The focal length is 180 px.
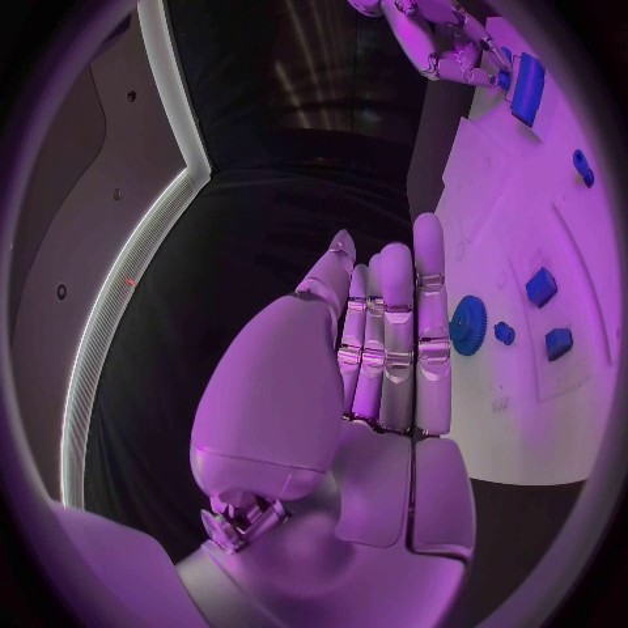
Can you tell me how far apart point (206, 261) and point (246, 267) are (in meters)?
0.30

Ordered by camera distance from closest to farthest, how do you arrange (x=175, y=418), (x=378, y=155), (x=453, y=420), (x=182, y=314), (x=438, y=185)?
(x=453, y=420) < (x=438, y=185) < (x=175, y=418) < (x=182, y=314) < (x=378, y=155)

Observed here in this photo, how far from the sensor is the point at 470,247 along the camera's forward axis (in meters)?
0.18

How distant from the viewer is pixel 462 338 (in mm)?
166

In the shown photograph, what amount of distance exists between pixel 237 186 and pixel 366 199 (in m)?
1.00

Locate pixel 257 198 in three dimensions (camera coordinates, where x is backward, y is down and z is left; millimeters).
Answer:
(-1103, -662, 412)

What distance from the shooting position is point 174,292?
33.44 inches

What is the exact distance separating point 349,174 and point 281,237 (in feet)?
2.29

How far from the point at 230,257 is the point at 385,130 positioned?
1.13 meters

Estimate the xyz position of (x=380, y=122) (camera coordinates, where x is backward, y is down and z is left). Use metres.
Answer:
(-0.798, -0.949, -0.391)

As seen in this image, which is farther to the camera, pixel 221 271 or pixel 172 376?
pixel 221 271

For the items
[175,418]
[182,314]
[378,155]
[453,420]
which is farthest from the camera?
[378,155]

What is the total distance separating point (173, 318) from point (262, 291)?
53.2 centimetres

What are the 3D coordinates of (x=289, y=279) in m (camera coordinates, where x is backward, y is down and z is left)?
(-0.823, -0.140, 0.123)

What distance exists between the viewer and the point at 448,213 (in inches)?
9.45

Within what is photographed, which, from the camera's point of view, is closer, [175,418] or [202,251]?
[175,418]

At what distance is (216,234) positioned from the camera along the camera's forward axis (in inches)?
39.31

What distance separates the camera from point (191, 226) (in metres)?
1.07

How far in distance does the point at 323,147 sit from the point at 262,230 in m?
0.69

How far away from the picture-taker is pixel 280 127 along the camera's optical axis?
1001mm

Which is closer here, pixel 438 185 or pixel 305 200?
pixel 438 185

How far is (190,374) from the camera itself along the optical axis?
670 millimetres

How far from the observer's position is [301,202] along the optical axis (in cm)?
104.8
